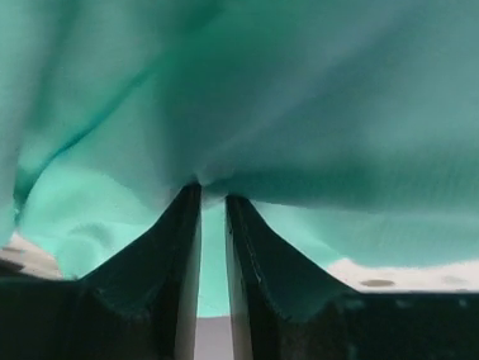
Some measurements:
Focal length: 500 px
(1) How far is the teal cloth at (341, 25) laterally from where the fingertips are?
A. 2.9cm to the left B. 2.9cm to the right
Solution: B
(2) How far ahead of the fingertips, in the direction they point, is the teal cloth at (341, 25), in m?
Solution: 0.007m
